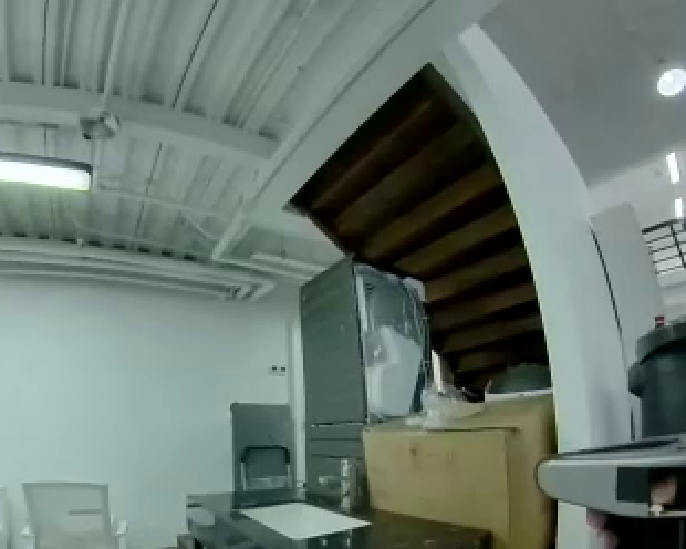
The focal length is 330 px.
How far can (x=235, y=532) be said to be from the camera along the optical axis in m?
0.688

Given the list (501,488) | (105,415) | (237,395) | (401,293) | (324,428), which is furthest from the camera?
(237,395)

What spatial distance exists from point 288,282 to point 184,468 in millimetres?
2346

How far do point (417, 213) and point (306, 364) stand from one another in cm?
127.2

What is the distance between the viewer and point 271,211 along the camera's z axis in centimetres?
249.1

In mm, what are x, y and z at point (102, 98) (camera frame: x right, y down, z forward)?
(-1079, -953, 1403)

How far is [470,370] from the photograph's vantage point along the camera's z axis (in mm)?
3044

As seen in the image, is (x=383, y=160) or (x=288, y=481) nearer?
(x=383, y=160)

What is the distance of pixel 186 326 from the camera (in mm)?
2995

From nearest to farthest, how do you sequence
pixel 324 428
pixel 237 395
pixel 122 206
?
pixel 324 428, pixel 122 206, pixel 237 395

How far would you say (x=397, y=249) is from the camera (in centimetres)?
261.3

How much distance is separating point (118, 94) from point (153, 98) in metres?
0.202

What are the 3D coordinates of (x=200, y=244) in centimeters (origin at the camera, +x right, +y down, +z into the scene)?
(-135.7, -34.5, 317.3)

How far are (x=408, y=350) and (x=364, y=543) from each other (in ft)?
3.914

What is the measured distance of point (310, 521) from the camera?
0.811 meters

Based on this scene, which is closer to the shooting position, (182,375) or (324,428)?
(324,428)

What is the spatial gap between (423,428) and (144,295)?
9.378 feet

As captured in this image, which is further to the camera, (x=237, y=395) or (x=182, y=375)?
(x=237, y=395)

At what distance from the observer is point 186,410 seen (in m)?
2.623

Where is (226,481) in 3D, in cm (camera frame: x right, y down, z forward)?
(-102.0, 187.2, 254.4)

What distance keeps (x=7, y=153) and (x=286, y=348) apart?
302.6cm

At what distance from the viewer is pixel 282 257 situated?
3080mm

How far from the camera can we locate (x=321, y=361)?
1.798 m
